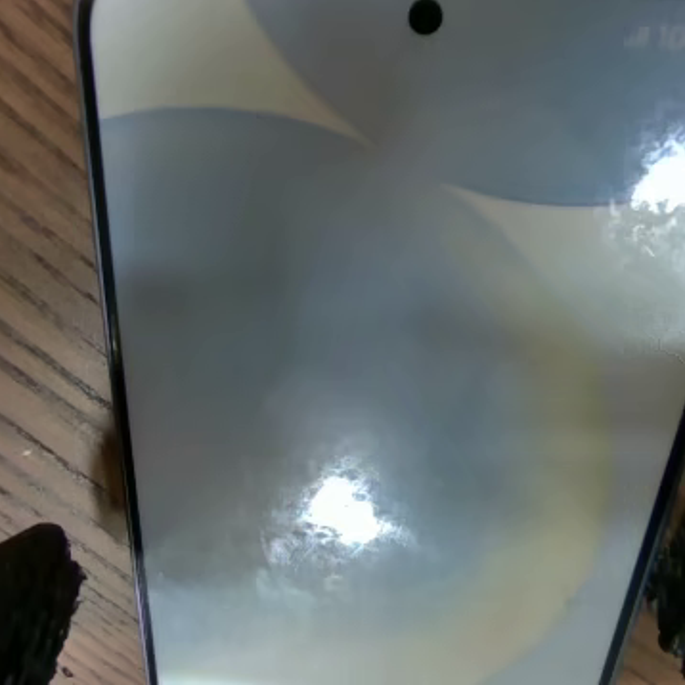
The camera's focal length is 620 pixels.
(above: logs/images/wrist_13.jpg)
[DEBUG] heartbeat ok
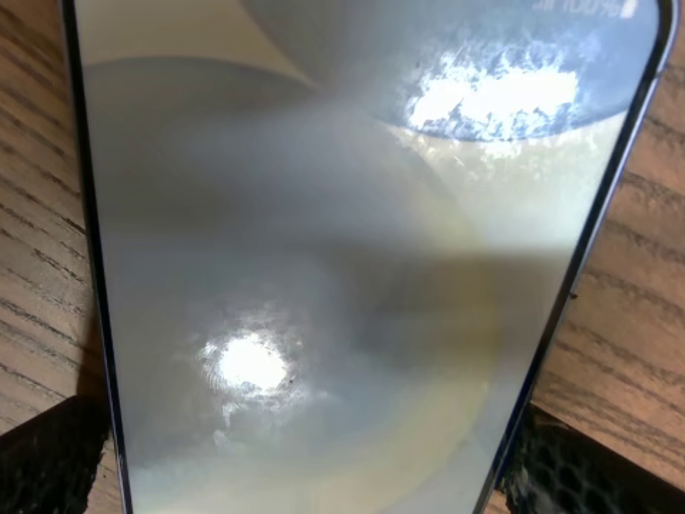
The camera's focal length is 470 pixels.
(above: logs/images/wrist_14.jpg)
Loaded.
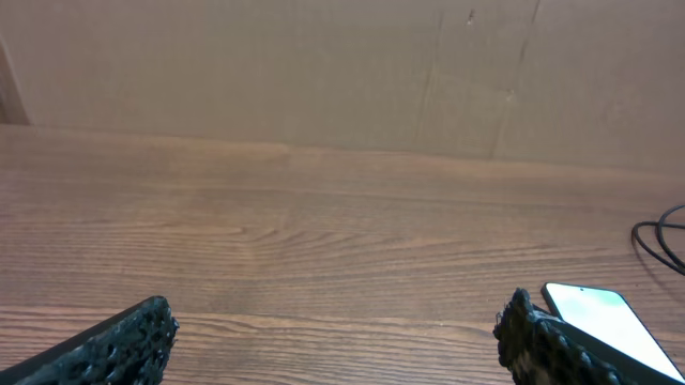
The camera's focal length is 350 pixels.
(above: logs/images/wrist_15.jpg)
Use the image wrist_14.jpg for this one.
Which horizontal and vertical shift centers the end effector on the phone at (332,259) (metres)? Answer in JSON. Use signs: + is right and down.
{"right_m": 0.006, "down_m": -0.037}
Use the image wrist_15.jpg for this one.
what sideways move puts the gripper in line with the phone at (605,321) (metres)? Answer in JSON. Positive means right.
{"right_m": 0.237}
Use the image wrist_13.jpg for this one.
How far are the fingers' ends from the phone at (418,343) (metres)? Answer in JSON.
{"estimate_m": 0.039}
